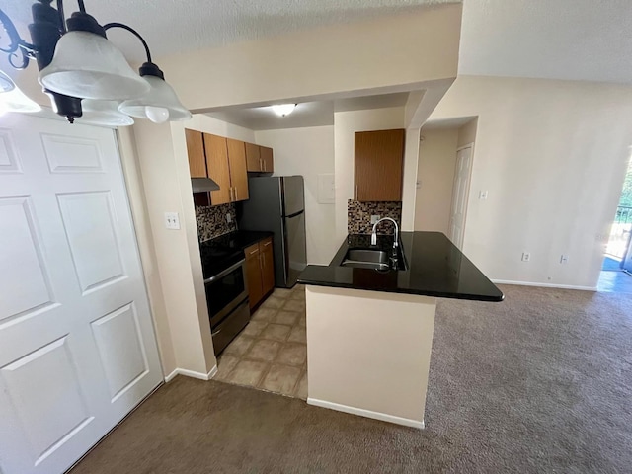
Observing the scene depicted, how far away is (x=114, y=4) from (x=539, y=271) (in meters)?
4.85

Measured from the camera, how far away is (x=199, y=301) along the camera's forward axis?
6.35ft

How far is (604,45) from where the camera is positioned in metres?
2.19

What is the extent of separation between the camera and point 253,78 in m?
1.42

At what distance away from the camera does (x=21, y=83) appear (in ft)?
3.95

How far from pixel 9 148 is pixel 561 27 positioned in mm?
3596

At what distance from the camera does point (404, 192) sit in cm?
284

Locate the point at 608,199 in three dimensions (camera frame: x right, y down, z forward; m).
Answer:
(3.63, -0.46, 3.13)

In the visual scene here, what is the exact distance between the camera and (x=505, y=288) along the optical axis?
3521 mm

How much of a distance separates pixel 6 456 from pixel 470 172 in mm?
4621

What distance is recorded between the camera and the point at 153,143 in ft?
5.44

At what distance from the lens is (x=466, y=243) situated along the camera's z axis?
3.60 metres

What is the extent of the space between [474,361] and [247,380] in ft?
6.32

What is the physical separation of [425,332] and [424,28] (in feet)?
5.10

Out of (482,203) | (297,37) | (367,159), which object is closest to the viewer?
(297,37)

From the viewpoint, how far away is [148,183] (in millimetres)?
1743

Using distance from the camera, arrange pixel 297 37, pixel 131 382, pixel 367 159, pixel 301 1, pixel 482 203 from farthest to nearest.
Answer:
1. pixel 482 203
2. pixel 367 159
3. pixel 131 382
4. pixel 297 37
5. pixel 301 1

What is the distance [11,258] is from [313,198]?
3334mm

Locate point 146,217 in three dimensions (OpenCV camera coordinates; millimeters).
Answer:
(-1204, -137, 1797)

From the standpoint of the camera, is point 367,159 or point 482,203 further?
point 482,203

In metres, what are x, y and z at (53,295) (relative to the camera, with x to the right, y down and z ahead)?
(-1.40, 0.31, 1.35)

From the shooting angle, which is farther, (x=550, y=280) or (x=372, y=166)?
(x=550, y=280)

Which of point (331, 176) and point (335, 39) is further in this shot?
point (331, 176)
